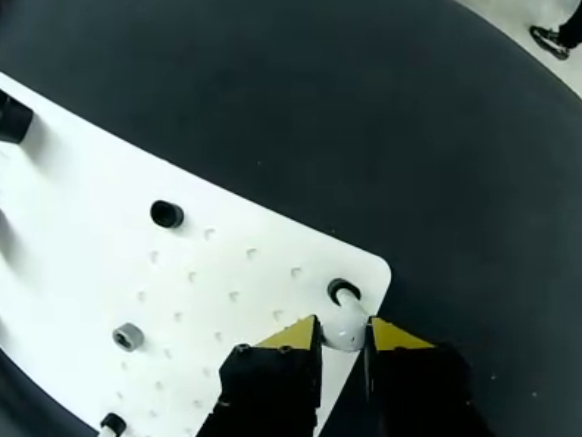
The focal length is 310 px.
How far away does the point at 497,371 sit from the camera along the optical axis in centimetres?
13.9

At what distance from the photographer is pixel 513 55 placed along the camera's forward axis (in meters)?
0.149

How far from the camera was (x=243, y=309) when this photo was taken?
12.8 centimetres

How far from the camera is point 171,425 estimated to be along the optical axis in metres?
0.125

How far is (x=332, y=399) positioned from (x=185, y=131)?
14.4cm

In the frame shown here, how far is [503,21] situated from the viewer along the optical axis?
0.976 meters

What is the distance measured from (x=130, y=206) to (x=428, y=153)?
0.146 metres

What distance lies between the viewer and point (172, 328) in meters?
0.127

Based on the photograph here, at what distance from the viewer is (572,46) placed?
898mm

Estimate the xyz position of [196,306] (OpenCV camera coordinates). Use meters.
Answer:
(-0.042, 0.038, 0.128)

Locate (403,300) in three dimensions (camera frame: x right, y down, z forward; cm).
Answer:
(5.3, 4.1, 13.9)

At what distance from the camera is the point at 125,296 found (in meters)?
0.127

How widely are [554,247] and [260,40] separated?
216 mm

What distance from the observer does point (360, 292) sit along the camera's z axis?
130mm

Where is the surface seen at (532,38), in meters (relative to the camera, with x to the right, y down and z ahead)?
(1.147, -0.888, 0.979)

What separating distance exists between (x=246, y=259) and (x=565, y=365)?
0.233 m

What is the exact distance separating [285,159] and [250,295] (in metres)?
0.062

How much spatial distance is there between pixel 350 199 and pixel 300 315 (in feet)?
0.187

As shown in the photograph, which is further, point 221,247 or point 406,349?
point 221,247

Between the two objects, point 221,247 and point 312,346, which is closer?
point 312,346
